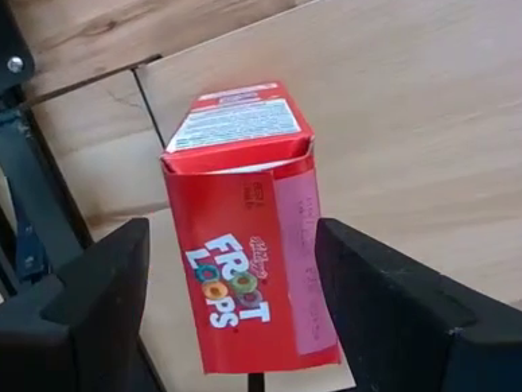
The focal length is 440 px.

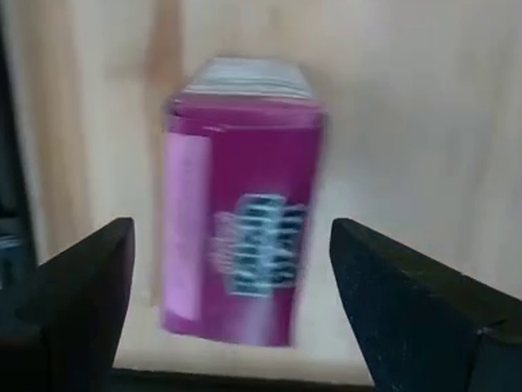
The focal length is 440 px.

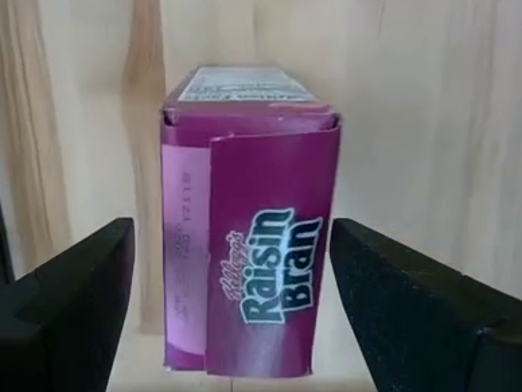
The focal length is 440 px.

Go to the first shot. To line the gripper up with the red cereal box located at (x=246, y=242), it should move 0.002 metres to the right and 0.002 metres down.
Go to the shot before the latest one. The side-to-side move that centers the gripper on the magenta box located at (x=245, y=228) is 0.002 metres to the right.
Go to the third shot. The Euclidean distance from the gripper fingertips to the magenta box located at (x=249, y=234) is 0.011 metres.
